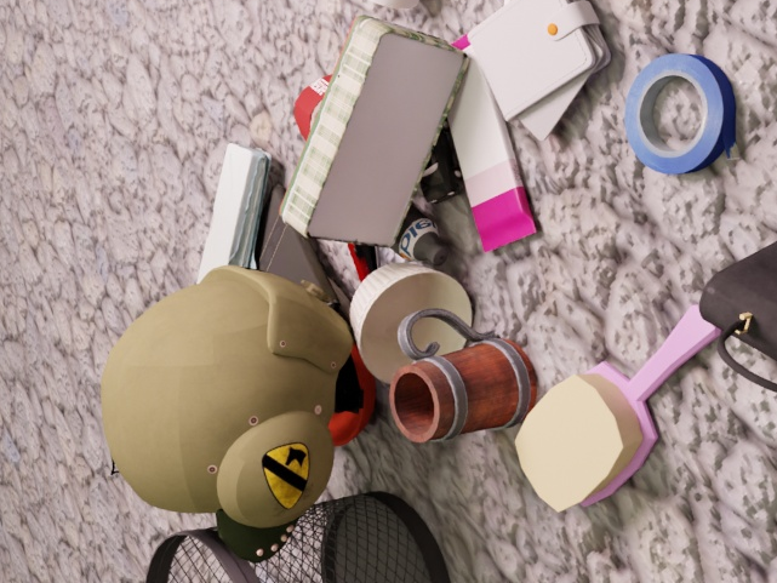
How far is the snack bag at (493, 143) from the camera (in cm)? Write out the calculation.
Edges: (467, 60), (518, 240)
True size parallel to the image plane ≈ 17.2 cm
Size in pixels = √((518 − 467)² + (240 − 60)²) = 187 px
Focal length ≈ 1110 px
Distance from the camera = focal length × true size / size in pixels = 1110 × 17.2 / 187 = 102.1 cm
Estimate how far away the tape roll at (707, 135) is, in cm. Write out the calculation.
Edges: (676, 53), (676, 175)
True size parallel to the image plane ≈ 9.4 cm
Size in pixels = 175 − 53 = 122 px
Distance from the camera = focal length × true size / size in pixels = 1110 × 9.4 / 122 = 85.5 cm
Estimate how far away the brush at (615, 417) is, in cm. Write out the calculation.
Edges: (533, 488), (710, 323)
True size parallel to the image plane ≈ 19.5 cm
Size in pixels = √((710 − 533)² + (488 − 323)²) = 242 px
Distance from the camera = focal length × true size / size in pixels = 1110 × 19.5 / 242 = 89.4 cm
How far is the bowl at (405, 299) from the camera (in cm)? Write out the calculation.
Edges: (356, 347), (467, 291)
True size parallel to the image plane ≈ 11.7 cm
Size in pixels = √((467 − 356)² + (347 − 291)²) = 124 px
Distance from the camera = focal length × true size / size in pixels = 1110 × 11.7 / 124 = 104.7 cm
